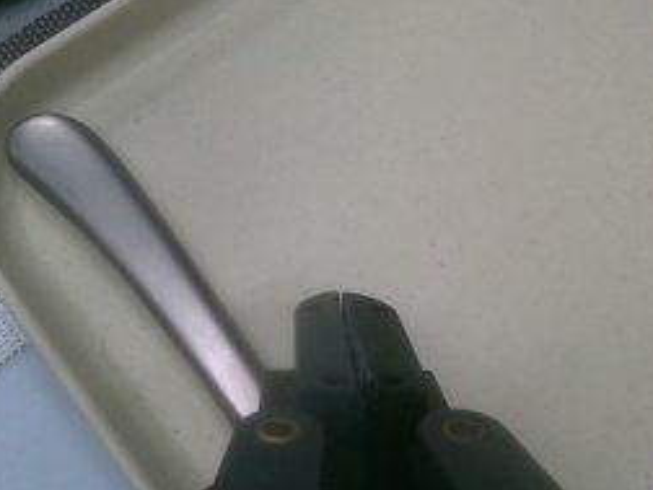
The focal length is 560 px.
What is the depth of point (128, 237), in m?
0.121
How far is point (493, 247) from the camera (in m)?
0.124
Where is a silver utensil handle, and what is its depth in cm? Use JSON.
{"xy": [60, 156], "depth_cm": 12.4}
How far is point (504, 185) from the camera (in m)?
0.128
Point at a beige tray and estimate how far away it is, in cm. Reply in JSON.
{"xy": [527, 167], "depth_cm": 12.9}
